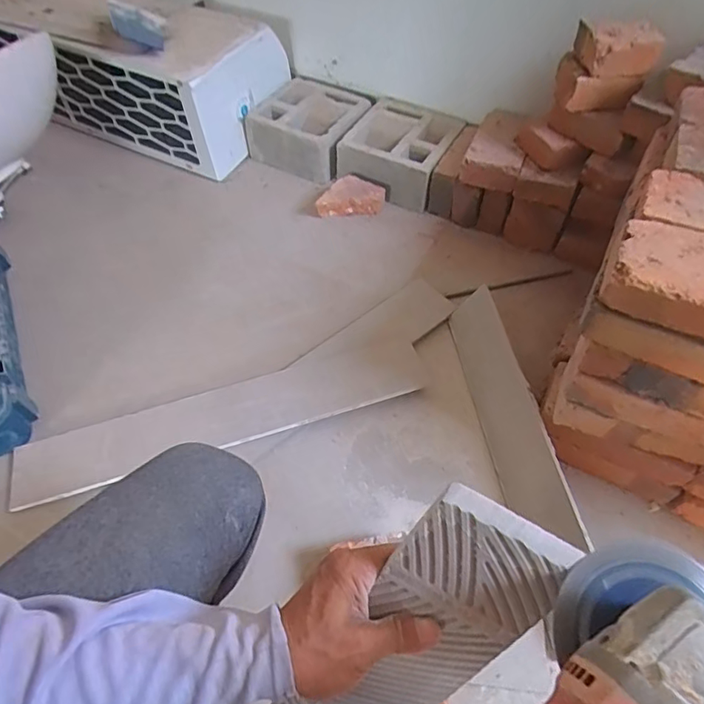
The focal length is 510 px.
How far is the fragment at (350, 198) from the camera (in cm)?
104.8
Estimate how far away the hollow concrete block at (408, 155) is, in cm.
111.3
